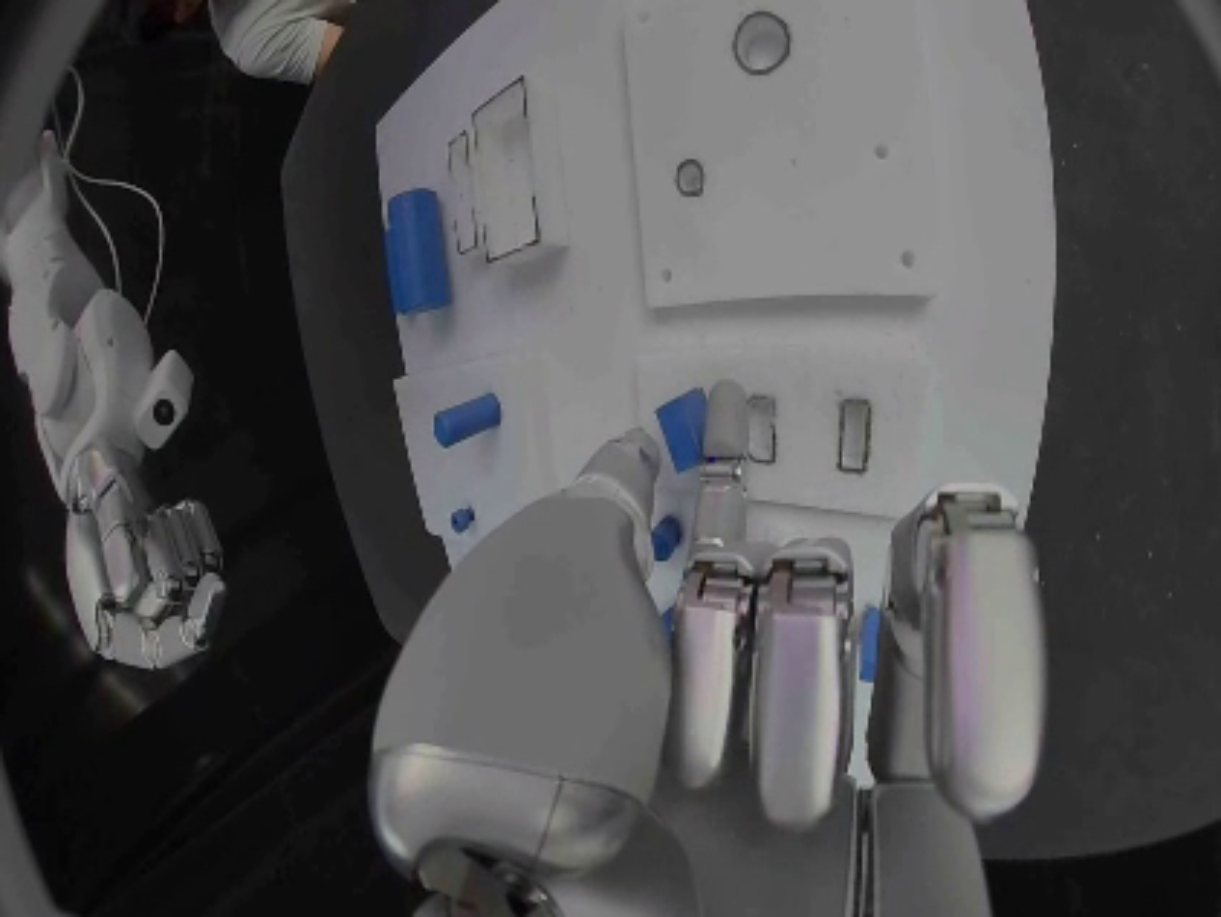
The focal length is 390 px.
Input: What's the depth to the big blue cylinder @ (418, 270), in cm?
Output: about 19.2 centimetres
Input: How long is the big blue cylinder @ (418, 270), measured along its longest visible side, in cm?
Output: about 5.9 centimetres
